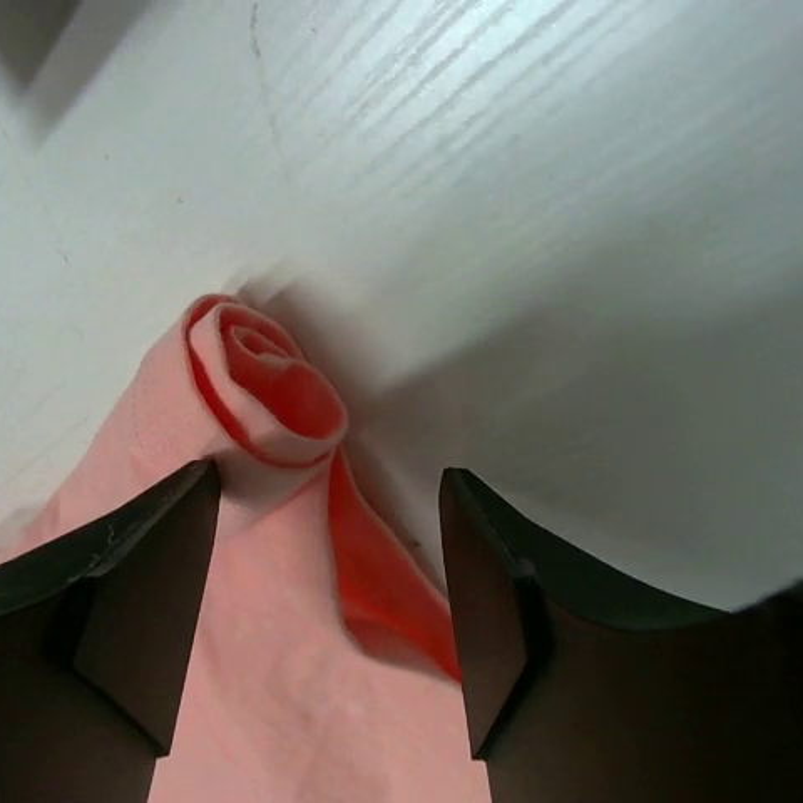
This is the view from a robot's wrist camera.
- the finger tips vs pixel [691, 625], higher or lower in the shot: higher
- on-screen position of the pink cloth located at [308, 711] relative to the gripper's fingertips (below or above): below
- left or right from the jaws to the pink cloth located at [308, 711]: left
